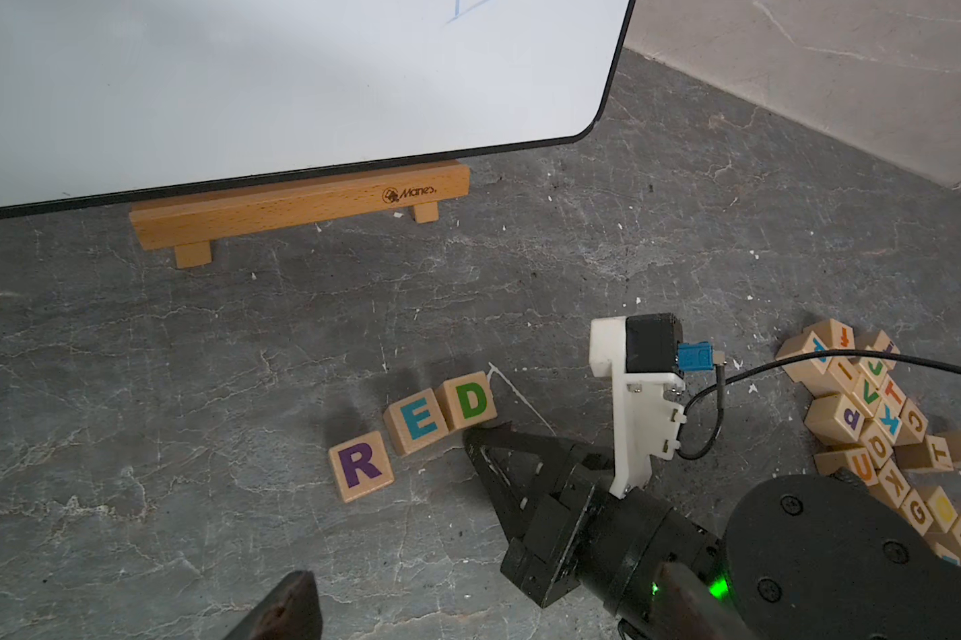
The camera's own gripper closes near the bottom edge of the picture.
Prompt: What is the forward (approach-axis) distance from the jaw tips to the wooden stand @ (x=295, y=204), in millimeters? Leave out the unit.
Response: 200

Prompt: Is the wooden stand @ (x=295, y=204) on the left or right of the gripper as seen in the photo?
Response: left

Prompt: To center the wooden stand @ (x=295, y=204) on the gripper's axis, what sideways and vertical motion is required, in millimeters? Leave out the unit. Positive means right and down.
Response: -108, -38

